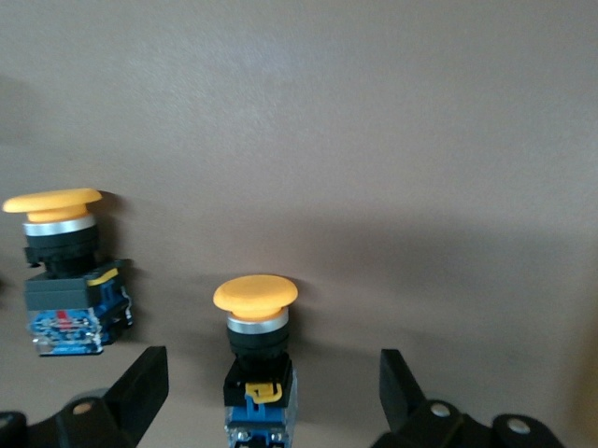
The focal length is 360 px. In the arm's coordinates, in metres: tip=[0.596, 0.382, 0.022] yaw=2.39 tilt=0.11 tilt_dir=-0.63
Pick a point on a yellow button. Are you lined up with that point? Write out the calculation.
Yellow button: at (258, 359)
Spot straight below the gripper: (278, 354)
Offset right in the picture ≈ -0.009 m
Offset up in the picture ≈ -0.001 m
Picture right, in the arm's axes = (cos(yaw), sin(yaw)) = (cos(2.39), sin(2.39)) = (-0.731, 0.683)
Picture up, in the arm's axes = (-sin(yaw), cos(yaw)) = (-0.683, -0.731)
Move = offset right · picture right + offset up · picture up = -0.009 · (-0.731, 0.683) + (-0.001) · (-0.683, -0.731) = (0.007, -0.005) m
Target = tip + move = (0.596, 0.382) + (0.007, -0.005) = (0.603, 0.377) m
Length of the move = √(0.007² + (-0.005)²) = 0.009 m
Lined up (within 0.02 m)? 0.009 < 0.02, so yes
